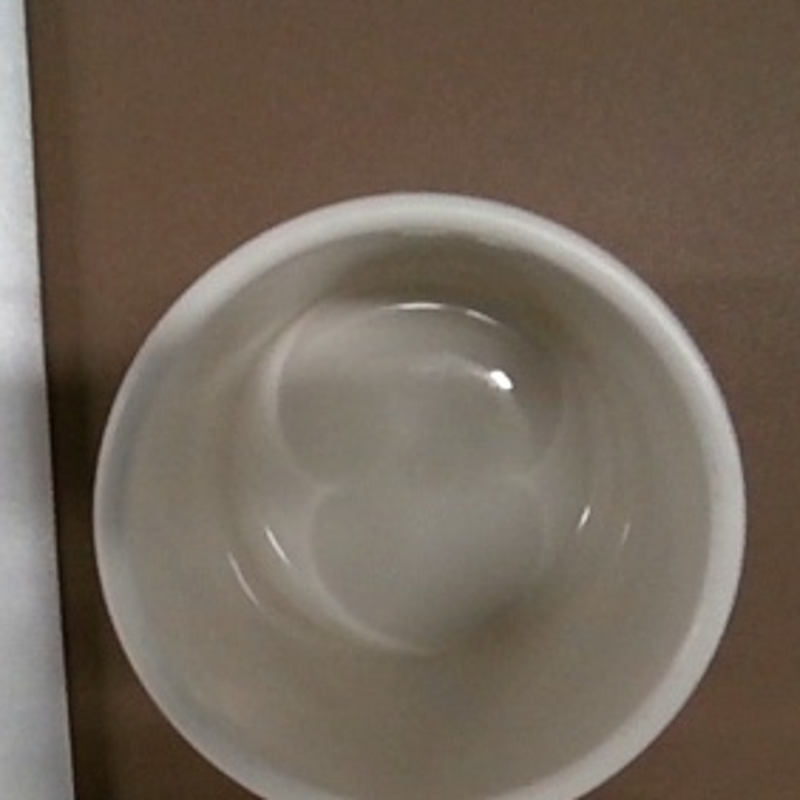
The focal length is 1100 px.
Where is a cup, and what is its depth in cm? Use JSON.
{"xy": [418, 475], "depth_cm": 24.3}
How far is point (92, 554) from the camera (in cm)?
25.2
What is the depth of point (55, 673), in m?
0.256
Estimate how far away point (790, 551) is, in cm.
24.4
